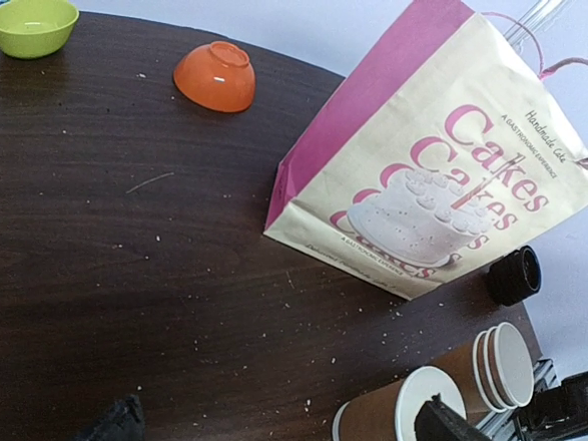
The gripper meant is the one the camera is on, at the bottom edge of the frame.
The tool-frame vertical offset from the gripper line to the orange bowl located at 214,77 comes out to 12.2 centimetres up.
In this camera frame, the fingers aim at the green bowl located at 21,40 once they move up.
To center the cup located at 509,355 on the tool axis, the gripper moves 21.9 centimetres to the right and 11.3 centimetres down.
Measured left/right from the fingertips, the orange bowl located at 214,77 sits 8.3 centimetres to the left.
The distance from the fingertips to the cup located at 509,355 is 28.0 centimetres.
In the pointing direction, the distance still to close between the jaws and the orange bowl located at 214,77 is 36.0 centimetres.
